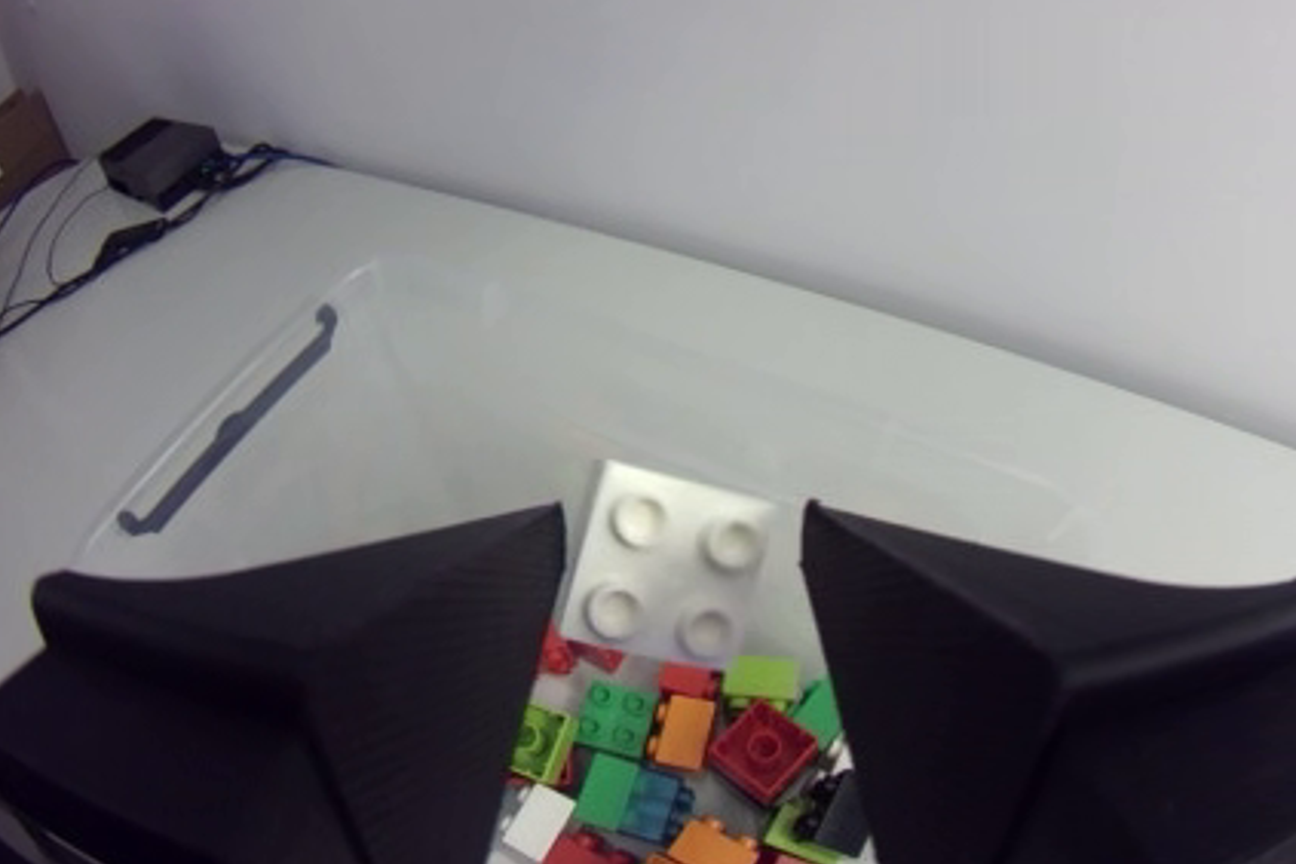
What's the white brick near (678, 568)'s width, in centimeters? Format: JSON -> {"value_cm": 3.3}
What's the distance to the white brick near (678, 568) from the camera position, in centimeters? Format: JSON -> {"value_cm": 12.2}
